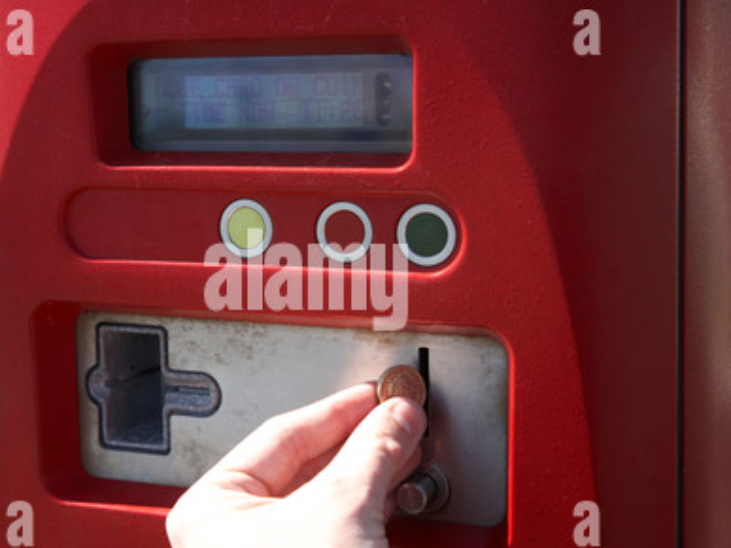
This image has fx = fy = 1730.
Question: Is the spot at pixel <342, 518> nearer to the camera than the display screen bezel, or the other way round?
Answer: the spot at pixel <342, 518>

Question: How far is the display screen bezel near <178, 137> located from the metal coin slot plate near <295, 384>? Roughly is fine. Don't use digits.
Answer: thirteen centimetres

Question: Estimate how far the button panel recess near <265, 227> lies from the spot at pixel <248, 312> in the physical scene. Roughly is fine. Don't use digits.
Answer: four centimetres

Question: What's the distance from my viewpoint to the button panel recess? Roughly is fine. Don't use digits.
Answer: seventy-six centimetres

